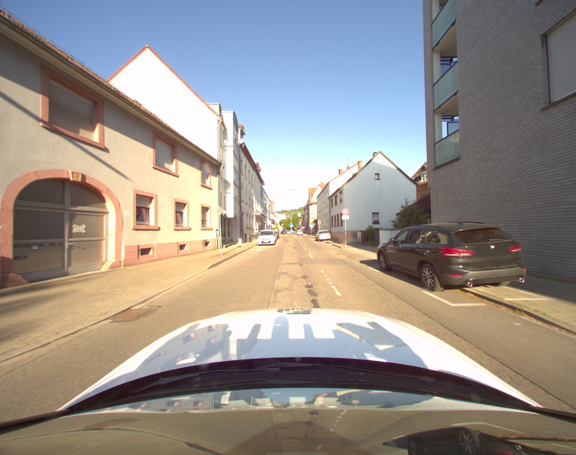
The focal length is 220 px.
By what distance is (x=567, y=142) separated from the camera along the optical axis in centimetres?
527

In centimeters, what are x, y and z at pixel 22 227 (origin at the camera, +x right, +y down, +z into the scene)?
(-775, 4, 618)

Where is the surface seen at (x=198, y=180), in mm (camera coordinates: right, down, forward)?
(-6234, -3020, 14303)

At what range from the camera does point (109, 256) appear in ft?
28.0

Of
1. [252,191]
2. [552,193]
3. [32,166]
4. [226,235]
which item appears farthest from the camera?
[252,191]

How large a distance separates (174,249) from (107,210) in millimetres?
3894

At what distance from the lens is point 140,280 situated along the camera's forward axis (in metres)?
6.47

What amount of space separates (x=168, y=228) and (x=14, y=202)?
590 centimetres

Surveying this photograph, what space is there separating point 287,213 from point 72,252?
190ft

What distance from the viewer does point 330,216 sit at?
3699 cm

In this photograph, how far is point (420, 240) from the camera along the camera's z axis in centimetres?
575

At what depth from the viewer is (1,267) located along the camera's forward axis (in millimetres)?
5531

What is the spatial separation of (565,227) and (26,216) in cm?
1453

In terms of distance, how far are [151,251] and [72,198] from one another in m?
3.70

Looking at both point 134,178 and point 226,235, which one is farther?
point 226,235

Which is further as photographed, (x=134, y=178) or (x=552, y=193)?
(x=134, y=178)

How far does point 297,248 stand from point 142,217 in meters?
10.6

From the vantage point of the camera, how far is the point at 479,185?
304 inches

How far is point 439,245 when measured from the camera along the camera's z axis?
4881mm

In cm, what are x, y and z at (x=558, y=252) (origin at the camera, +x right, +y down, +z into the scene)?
(677, 67, 548)

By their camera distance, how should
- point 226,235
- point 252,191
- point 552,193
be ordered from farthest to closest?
point 252,191 → point 226,235 → point 552,193

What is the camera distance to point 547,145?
572cm

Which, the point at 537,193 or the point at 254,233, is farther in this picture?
the point at 254,233
